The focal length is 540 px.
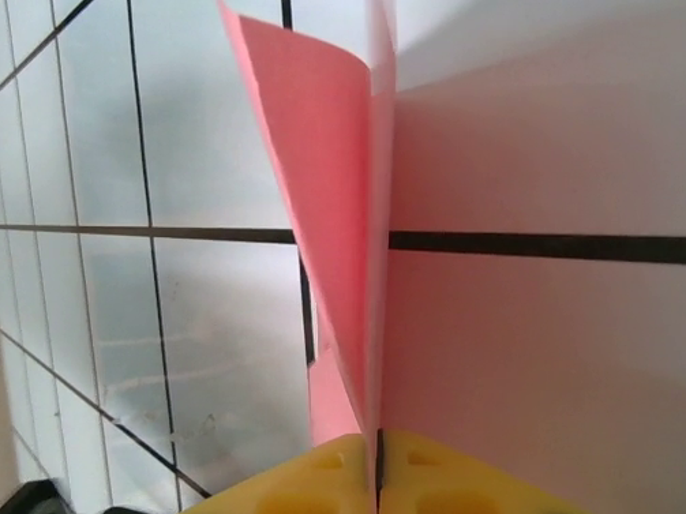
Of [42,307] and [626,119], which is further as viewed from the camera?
[42,307]

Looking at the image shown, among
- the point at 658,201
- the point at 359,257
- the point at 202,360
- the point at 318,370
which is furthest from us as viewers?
the point at 202,360

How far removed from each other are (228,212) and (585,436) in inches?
4.64

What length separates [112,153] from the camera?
23.8 centimetres

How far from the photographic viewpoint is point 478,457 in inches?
4.09

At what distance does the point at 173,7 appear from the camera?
0.585 ft

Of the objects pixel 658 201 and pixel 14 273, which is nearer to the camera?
pixel 658 201

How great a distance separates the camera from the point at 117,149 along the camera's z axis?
0.759 feet

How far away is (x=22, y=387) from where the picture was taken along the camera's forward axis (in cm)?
47.7

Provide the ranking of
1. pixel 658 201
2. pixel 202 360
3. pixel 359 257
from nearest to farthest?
pixel 658 201 → pixel 359 257 → pixel 202 360

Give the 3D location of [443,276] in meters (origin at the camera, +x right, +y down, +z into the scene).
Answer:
(0.020, 0.004, 0.105)

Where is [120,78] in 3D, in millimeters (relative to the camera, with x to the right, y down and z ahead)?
(-89, -72, 220)

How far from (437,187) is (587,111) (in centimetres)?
3.1

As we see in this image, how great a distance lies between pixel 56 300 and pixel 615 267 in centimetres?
34.8

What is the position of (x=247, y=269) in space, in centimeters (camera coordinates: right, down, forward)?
(-2.8, 0.4, 16.2)

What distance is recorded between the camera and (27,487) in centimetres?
17.5

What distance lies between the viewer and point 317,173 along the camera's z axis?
87 millimetres

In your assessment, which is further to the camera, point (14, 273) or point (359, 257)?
point (14, 273)

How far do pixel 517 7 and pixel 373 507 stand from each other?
0.079 meters

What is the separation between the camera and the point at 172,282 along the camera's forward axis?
20.5cm

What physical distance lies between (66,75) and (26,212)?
0.145m

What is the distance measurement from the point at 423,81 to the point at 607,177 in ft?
0.134

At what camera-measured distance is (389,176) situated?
110mm
